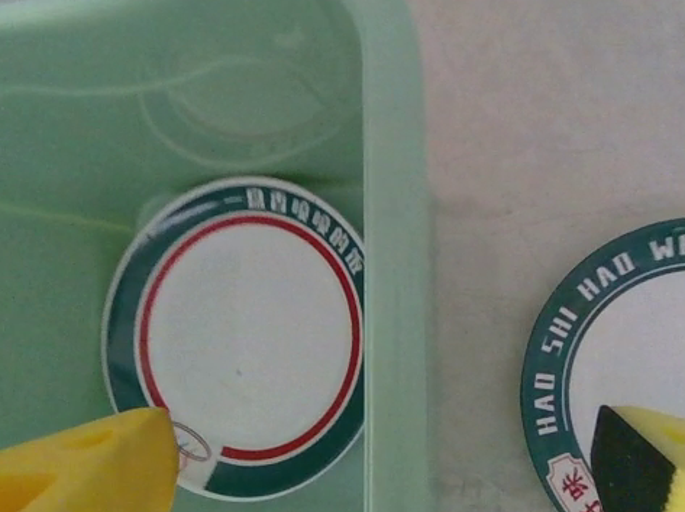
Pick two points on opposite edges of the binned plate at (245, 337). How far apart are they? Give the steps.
Actual size ~ 18.0 cm
Edges: (233, 180), (233, 499)
Apparent size = 499 - 180 = 319 px
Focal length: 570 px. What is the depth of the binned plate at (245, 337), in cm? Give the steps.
Distance = focal length * actual size / apparent size = 570 * 18.0 / 319 = 32.2 cm
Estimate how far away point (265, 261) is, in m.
0.341
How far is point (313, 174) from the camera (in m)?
0.330
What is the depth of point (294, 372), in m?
0.327
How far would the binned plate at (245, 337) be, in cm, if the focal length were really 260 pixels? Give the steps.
Distance = focal length * actual size / apparent size = 260 * 18.0 / 319 = 14.7 cm
